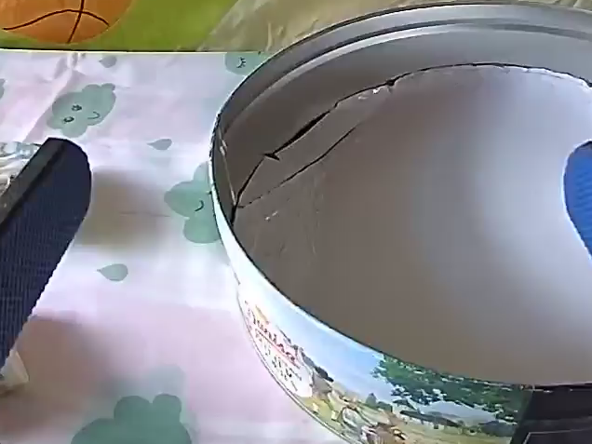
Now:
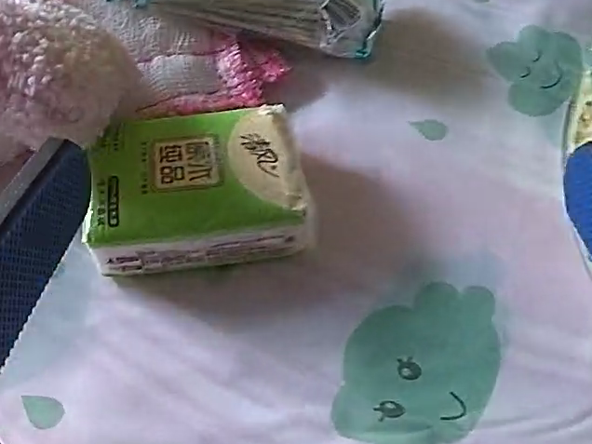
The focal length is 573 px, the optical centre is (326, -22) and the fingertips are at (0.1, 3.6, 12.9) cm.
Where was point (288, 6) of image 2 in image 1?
out of view
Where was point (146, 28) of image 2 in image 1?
out of view
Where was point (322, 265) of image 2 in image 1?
[37, 396]
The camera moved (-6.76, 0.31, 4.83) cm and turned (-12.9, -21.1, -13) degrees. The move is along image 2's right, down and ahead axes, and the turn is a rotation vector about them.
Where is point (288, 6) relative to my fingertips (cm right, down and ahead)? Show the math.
Same point in image 1: out of view, so can't triangulate
Depth by eye ≈ 23.8 cm
Right of the camera = (x − centre x) × depth / focal length = (288 − 326) × 23.8 / 573 = -1.6 cm
Down from the camera = (y − centre y) × depth / focal length = (6 − (-22)) × 23.8 / 573 = 1.2 cm
Offset = (right, down, depth) − fingertips = (-1.6, 1.2, 23.8) − (0.1, 3.6, 12.9) = (-1.7, -2.4, 10.9) cm
Between the fingers? no
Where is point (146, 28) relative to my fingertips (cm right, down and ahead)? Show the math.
Same point in image 1: out of view, so can't triangulate
Depth by eye ≈ 22.9 cm
Right of the camera ≈ -7.5 cm
Down from the camera ≈ 2.1 cm
Offset = (right, down, depth) − fingertips = (-7.5, 2.1, 22.9) − (0.1, 3.6, 12.9) = (-7.6, -1.5, 10.0) cm
Between the fingers? no
